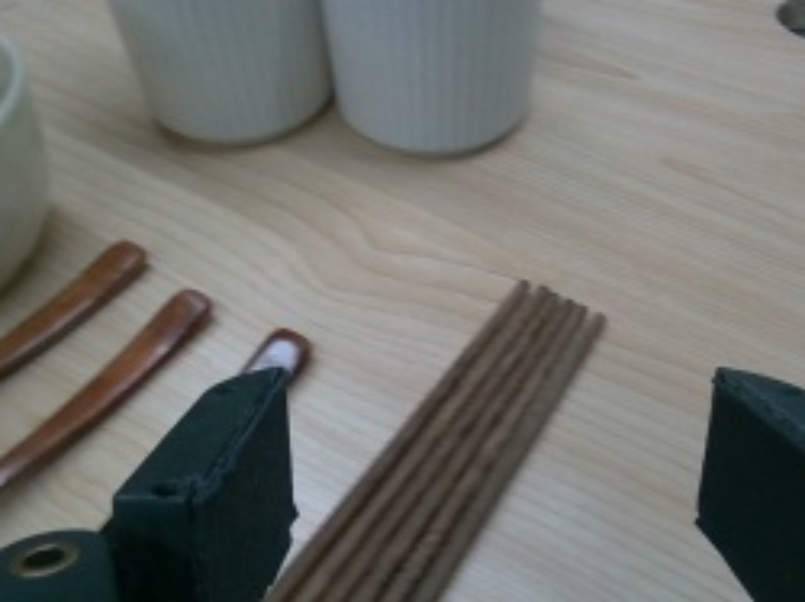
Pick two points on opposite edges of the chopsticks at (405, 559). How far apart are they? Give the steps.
True size ≈ 3.7 cm
Opposite edges: (340, 506), (445, 592)
Size in the image = √((445 − 340)² + (592 − 506)²) = 136 px
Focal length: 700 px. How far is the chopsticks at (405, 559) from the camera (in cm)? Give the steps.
Distance from the camera = focal length × true size / size in the image = 700 × 3.7 / 136 = 19.0 cm
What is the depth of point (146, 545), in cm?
6.7
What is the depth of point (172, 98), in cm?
28.0
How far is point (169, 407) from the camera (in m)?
0.218
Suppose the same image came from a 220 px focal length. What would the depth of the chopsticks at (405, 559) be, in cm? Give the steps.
Distance from the camera = focal length × true size / size in the image = 220 × 3.7 / 136 = 6.0 cm
